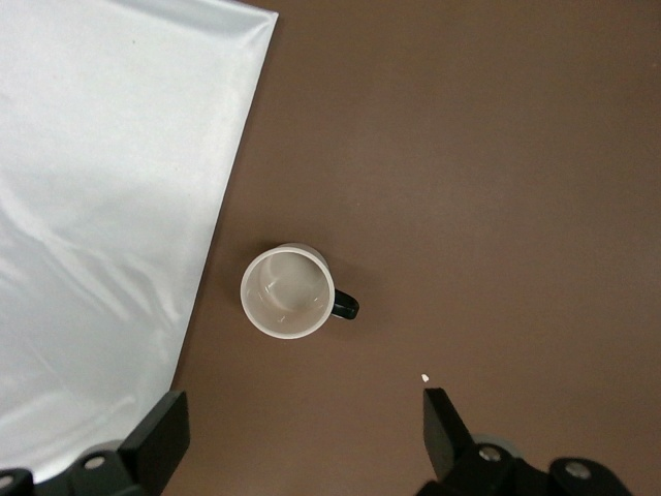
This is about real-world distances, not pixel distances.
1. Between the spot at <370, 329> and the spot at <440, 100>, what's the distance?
28.8 cm.
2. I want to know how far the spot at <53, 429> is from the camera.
51.1 cm.
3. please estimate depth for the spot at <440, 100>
46.8 cm.
